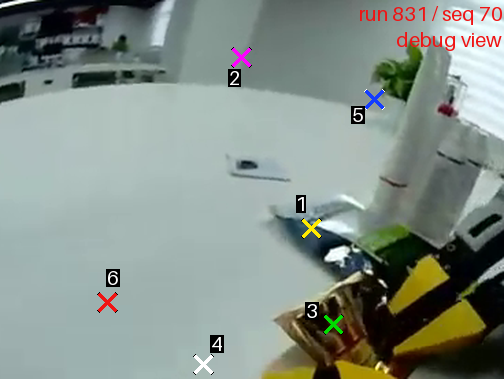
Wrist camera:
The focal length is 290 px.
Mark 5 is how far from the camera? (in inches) 99.1
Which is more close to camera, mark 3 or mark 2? mark 3
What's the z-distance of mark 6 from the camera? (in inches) 5.2
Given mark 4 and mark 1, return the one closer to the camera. mark 4
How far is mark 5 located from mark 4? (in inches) 111.7
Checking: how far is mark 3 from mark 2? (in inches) 121.3
